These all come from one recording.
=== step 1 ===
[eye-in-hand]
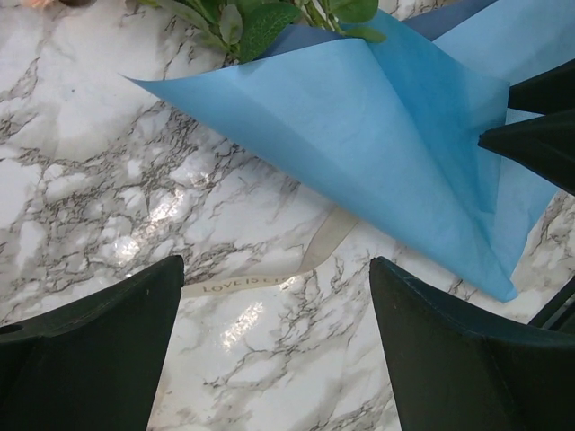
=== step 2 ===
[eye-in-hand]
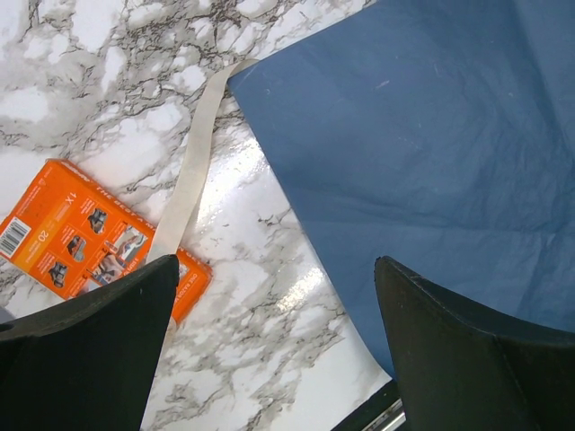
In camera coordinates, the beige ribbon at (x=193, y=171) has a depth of 33 cm.
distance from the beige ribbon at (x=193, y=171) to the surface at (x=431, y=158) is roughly 23 cm
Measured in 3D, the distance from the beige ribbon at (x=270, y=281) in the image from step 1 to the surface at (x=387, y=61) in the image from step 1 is 22 cm.
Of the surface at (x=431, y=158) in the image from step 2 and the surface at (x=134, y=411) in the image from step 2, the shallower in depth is the surface at (x=134, y=411) in the image from step 2.
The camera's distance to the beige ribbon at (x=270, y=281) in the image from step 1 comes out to 32 cm.
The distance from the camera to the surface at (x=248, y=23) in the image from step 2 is 32 cm.
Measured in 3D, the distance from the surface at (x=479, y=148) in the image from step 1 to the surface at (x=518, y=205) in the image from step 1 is 8 cm.
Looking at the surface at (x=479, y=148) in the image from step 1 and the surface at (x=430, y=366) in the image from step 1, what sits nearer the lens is the surface at (x=430, y=366) in the image from step 1.
